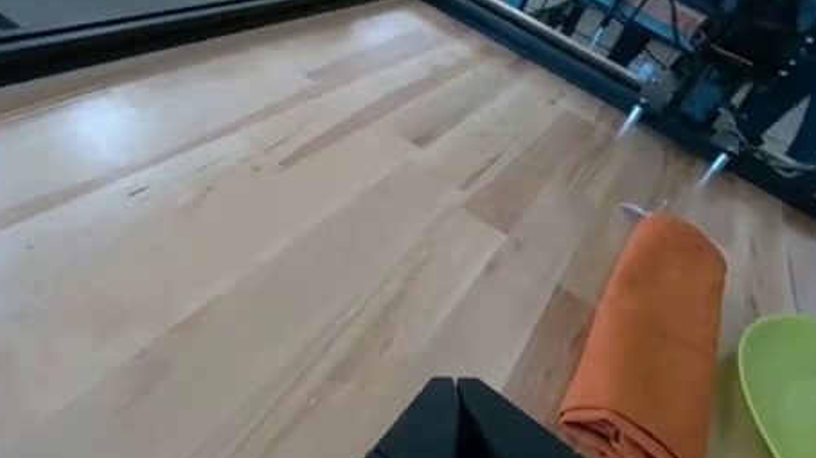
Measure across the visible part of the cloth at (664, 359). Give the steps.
True size ≈ 7.8 cm
Edge pixels: (590, 335), (715, 376)
Size in pixels = √((715 - 590)² + (376 - 335)²) = 132 px
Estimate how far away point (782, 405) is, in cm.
36.2
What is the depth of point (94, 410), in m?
0.214
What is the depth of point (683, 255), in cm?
41.3
